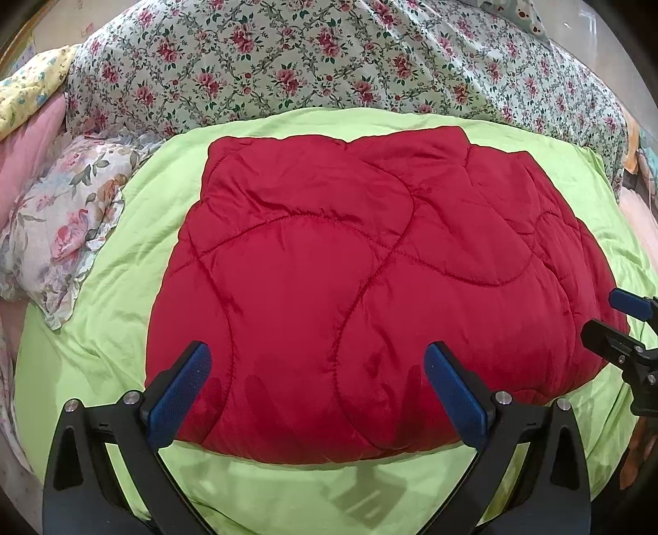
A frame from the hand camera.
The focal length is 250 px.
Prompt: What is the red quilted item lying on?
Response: A light green sheet

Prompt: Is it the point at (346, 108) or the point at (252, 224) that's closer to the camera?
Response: the point at (252, 224)

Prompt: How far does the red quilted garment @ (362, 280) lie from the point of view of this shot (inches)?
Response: approximately 6 inches

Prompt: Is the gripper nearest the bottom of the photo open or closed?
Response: Open

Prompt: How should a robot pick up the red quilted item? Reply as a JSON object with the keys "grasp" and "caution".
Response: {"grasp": "pinch a padded edge or fold firmly between the fingers", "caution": "lift slowly and avoid catching the sheet underneath"}

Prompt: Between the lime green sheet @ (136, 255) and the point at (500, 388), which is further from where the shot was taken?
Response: the lime green sheet @ (136, 255)

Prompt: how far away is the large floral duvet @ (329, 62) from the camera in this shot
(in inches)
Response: approximately 13 inches

